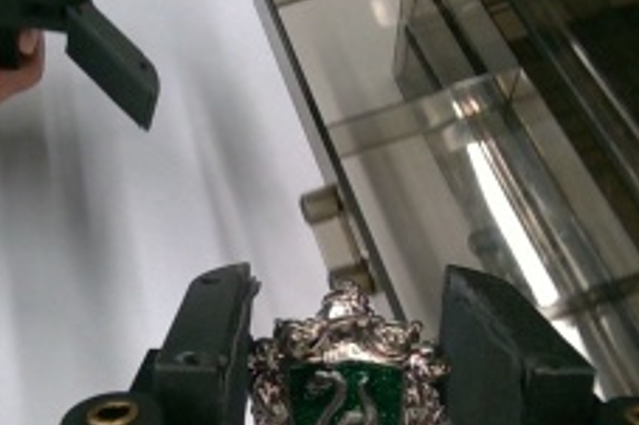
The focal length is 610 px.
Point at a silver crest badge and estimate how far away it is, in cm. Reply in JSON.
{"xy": [347, 415], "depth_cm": 8.3}
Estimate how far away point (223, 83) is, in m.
0.308
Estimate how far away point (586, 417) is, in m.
0.070
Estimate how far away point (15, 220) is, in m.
0.285
